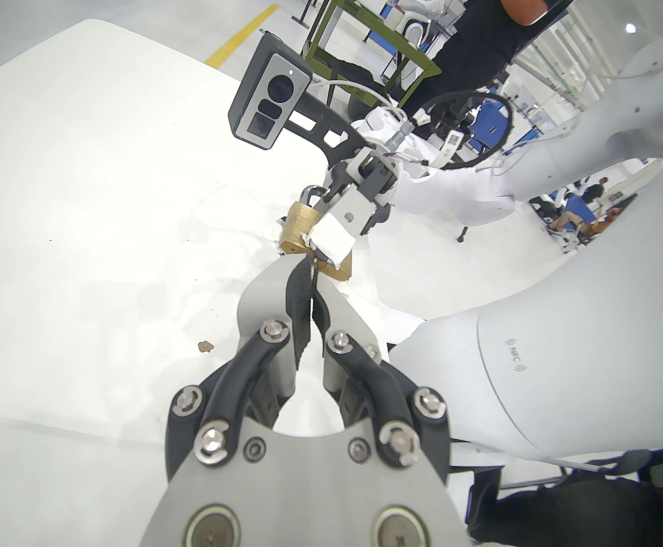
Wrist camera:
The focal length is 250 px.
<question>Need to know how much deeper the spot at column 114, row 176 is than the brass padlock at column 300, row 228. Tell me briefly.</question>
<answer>14.3 cm.</answer>
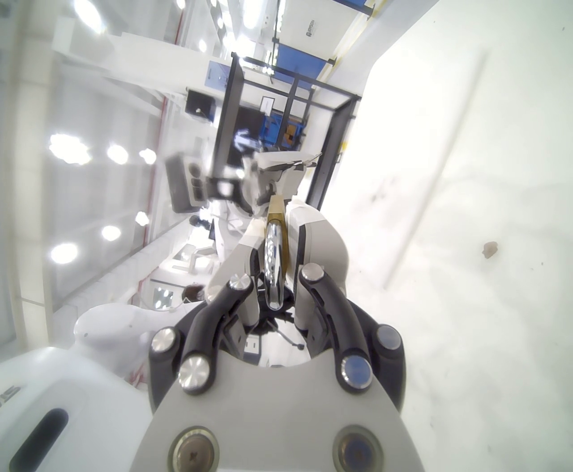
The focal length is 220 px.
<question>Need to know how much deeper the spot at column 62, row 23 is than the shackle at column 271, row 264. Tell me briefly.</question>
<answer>241.0 cm.</answer>
